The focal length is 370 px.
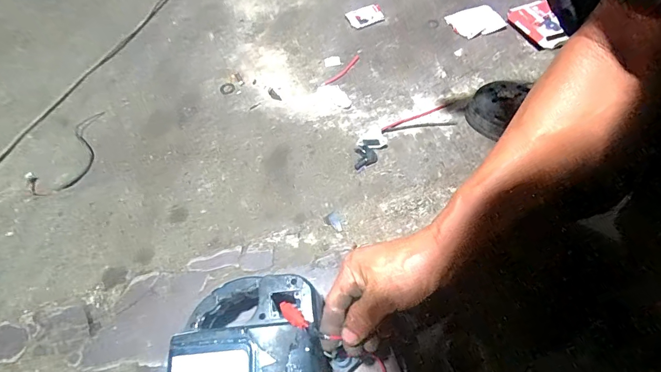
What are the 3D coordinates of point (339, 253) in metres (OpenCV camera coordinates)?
(0.012, 0.092, 0.505)

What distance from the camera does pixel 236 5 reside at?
0.85 m

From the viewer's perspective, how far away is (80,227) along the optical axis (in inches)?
23.06

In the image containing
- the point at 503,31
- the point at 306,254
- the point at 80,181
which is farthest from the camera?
the point at 503,31

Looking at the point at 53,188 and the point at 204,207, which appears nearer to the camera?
the point at 204,207

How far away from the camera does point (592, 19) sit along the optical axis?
0.27 m

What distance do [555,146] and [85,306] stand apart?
58.6 centimetres

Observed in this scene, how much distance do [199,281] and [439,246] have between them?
338mm

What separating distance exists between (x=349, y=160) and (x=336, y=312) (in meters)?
0.30

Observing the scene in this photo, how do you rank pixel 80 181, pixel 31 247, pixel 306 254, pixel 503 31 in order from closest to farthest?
pixel 306 254 < pixel 31 247 < pixel 80 181 < pixel 503 31

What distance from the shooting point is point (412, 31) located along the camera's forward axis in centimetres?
75.4

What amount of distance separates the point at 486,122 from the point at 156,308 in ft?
1.78

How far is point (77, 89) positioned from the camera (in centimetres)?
78.5

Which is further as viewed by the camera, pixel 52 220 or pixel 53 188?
pixel 53 188

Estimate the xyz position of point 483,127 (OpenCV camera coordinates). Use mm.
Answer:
(238, -91, 580)

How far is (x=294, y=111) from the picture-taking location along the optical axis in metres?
0.70

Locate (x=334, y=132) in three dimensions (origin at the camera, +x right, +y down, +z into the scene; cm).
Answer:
(0.8, -9.3, 63.6)

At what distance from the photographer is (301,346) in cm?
36.3

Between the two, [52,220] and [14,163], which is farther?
[14,163]

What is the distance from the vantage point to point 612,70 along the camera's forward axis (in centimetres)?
26.8

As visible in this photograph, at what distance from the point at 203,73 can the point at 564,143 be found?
0.69m

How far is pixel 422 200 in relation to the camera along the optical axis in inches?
21.80

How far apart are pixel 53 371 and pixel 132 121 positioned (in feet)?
1.44
